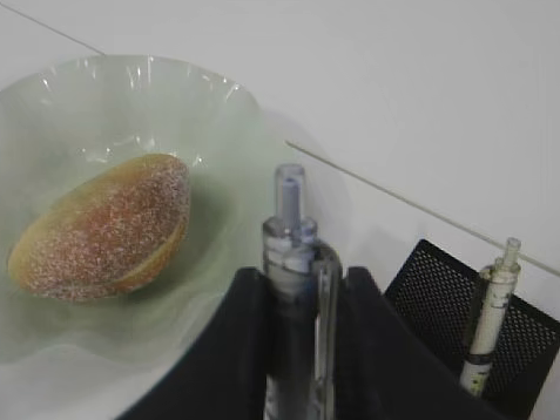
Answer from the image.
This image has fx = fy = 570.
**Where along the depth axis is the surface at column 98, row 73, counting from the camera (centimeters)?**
40 centimeters

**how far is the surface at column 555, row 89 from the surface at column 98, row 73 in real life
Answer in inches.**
15 inches

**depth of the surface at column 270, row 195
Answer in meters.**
0.36 meters

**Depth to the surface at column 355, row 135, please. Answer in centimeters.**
45 centimeters

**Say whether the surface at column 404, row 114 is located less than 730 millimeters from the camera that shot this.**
yes

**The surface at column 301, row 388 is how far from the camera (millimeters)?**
119 millimeters

